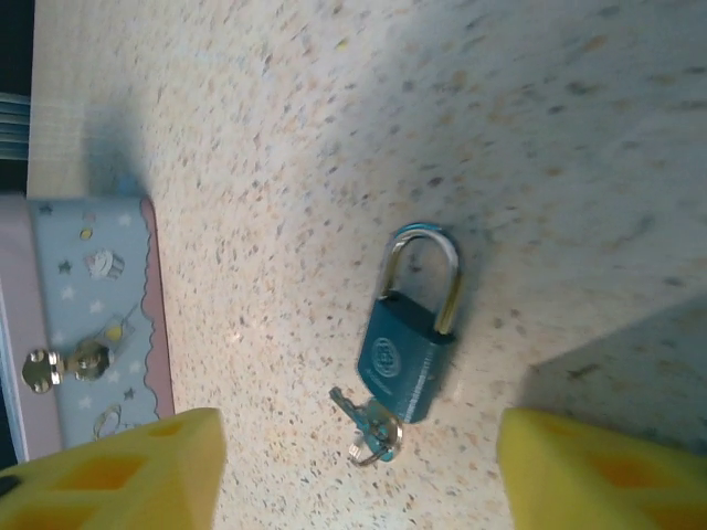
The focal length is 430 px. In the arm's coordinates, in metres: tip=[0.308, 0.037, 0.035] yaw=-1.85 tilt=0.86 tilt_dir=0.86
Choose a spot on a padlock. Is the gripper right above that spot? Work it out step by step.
Padlock: pixel (407, 345)
Going straight down, the gripper lands at: (408, 407)
Gap right in the picture ≈ 0.000 m
Gap up in the picture ≈ 0.016 m
Picture right, in the arm's axes = (cos(yaw), sin(yaw)) = (cos(-1.85), sin(-1.85)) = (-0.276, -0.961)
Picture up, in the arm's axes = (-sin(yaw), cos(yaw)) = (0.961, -0.276)
Move = gap right · picture right + gap up · picture up = 0.000 · (-0.276, -0.961) + 0.016 · (0.961, -0.276) = (0.015, -0.004) m
Goal = tip + move = (0.308, 0.037) + (0.015, -0.004) = (0.323, 0.033) m
Length of the move = √(0.015² + (-0.004)²) = 0.016 m
Lined up (within 0.02 m)? 0.016 < 0.02, so yes
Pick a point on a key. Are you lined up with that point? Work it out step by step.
Key: pixel (371, 426)
Going straight down, the gripper lands at: (408, 407)
Gap right in the picture ≈ -0.025 m
Gap up in the picture ≈ -0.019 m
Picture right, in the arm's axes = (cos(yaw), sin(yaw)) = (cos(-1.85), sin(-1.85)) = (-0.276, -0.961)
Picture up, in the arm's axes = (-sin(yaw), cos(yaw)) = (0.961, -0.276)
Move = gap right · picture right + gap up · picture up = -0.025 · (-0.276, -0.961) + (-0.019) · (0.961, -0.276) = (-0.011, 0.029) m
Goal = tip + move = (0.308, 0.037) + (-0.011, 0.029) = (0.297, 0.066) m
Length of the move = √((-0.011)² + 0.029²) = 0.031 m
Lined up (within 0.02 m)? 0.031 ≥ 0.02, so no
